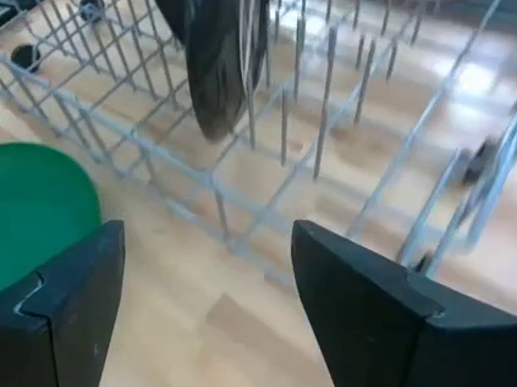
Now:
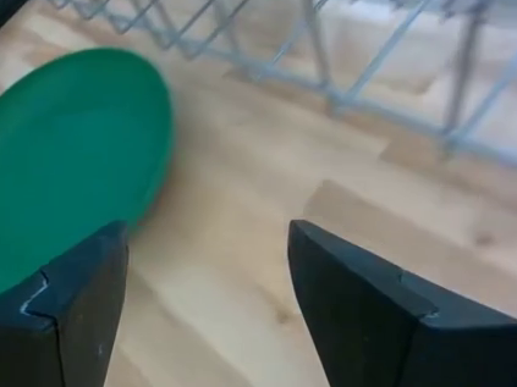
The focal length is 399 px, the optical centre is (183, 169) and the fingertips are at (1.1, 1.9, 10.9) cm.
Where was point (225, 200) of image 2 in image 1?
[141, 303]
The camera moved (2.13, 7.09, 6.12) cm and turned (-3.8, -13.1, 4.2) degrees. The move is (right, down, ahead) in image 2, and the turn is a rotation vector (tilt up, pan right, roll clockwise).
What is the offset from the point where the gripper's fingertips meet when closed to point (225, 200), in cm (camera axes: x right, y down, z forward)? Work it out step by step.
Match in image 1: (141, 303)
Lens distortion: small
Corrected for the turn = (141, 303) rotated by (3.8, 13.1, -4.2) degrees = (241, 274)
Shift in y = 274 - 200 = 74 px
Pixels from centre = 274 - 169 = 105 px
Depth = (focal length × move down - pixels from centre × move ahead) / shift = (399 × 7.09 - 105 × 6.12) / 74 = (2828.91 - 642.6) / 74 = 2186.31 / 74 = 29.5 cm
Right of the camera = (x - centre x) × depth / focal length = (225 - 183) × 29.5 / 399 = 3.1 cm
Down from the camera = (y - centre y) × depth / focal length = (200 - 169) × 29.5 / 399 = 2.3 cm
From the fingertips = (right, down, depth) - fingertips = (3.1, 2.3, 29.5) - (1.1, 1.9, 10.9) = (2.0, 0.4, 18.6) cm
Would the fingertips close on that exact spot? no
